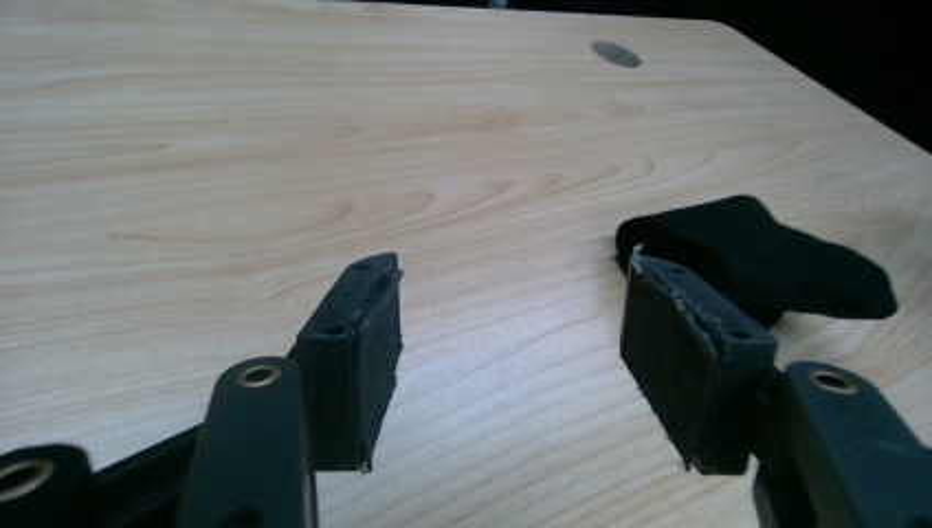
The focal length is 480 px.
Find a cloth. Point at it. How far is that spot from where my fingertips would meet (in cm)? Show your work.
Where the fingertips would meet: at (507, 296), depth ≈ 11.4 cm
Cloth: at (759, 258), depth ≈ 20.9 cm
Forward = object depth - fingertip depth = 20.9 - 11.4 = 9.5 cm
Right of the fingertips ≈ 11.9 cm
Down from the fingertips ≈ -1.0 cm
Distance = √(forward² + right² + down²) = √(9.5² + 11.9² + (-1.0)²) = 15.3 cm
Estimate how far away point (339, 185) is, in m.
0.242
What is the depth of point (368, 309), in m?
0.079
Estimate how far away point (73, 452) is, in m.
0.054
